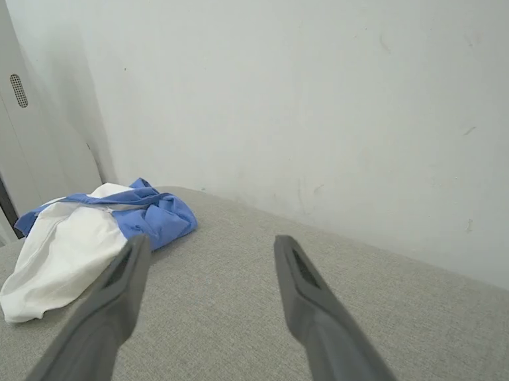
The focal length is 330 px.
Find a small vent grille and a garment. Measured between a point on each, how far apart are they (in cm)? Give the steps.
Small vent grille: at (14, 77), depth ≈ 84.5 cm
Garment: at (79, 227), depth ≈ 39.5 cm
Offset across the image ≈ 51.1 cm
Depth offset = 84.5 − 39.5 = 45.0 cm
Straight-line distance = √(offset across the image² + depth offset²) = √(51.1² + 45.0²) = 68.1 cm
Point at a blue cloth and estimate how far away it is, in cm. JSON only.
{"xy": [161, 217], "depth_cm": 40.2}
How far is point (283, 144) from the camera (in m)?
0.597
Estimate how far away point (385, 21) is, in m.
0.409
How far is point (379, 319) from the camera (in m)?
0.277
